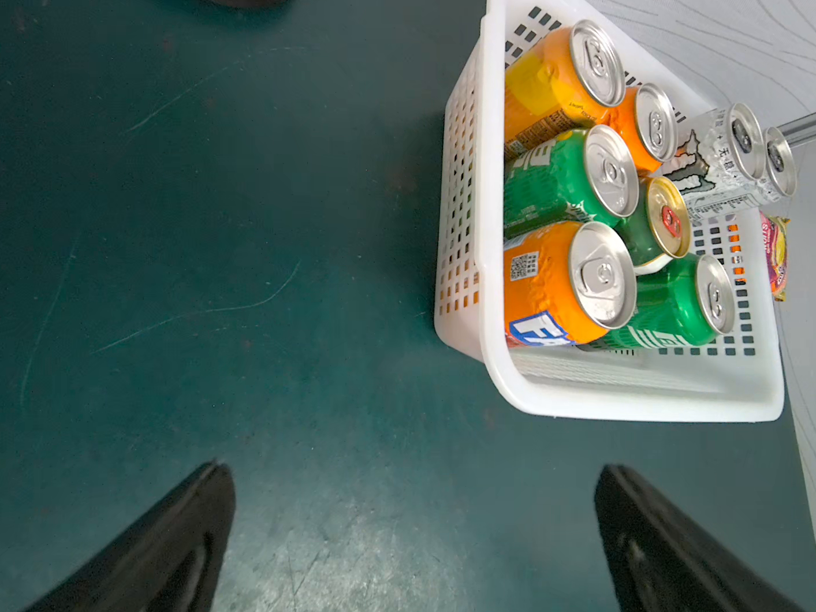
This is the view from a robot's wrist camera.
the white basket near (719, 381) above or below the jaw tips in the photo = above
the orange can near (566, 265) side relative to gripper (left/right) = right
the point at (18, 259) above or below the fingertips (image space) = above
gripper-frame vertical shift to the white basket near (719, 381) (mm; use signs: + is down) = 161
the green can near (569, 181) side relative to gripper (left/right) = right
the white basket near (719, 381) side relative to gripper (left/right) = right
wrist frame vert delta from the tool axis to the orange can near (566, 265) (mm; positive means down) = -2
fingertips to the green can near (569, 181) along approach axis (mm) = 153
